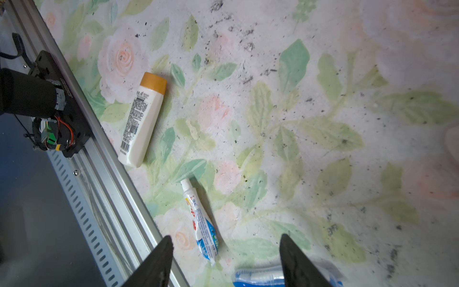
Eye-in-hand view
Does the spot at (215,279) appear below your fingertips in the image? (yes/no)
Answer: yes
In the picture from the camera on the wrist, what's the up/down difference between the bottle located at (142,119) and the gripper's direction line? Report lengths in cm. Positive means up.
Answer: +2.8
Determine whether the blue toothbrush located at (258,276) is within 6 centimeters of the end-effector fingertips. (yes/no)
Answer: no
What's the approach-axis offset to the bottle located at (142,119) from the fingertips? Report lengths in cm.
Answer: 13.9
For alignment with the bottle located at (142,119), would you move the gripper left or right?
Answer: left
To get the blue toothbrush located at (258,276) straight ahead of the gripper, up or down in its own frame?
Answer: down
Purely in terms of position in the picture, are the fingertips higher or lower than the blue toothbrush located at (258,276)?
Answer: higher
